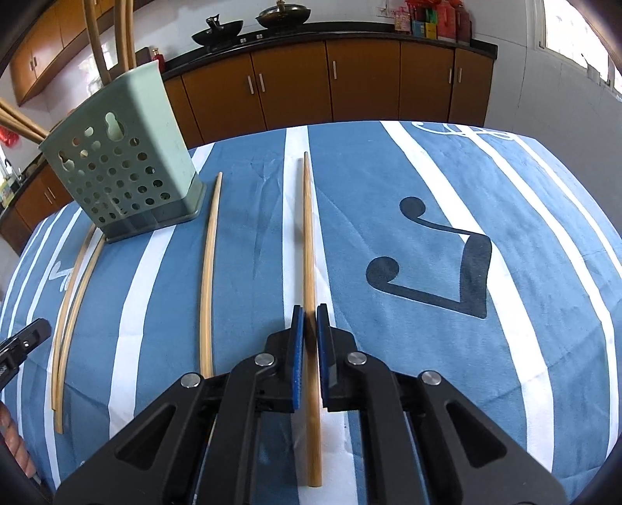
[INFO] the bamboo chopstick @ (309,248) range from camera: 162mm.
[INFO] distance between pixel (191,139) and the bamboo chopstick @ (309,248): 1388mm.
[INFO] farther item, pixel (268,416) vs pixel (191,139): Pixel (191,139).
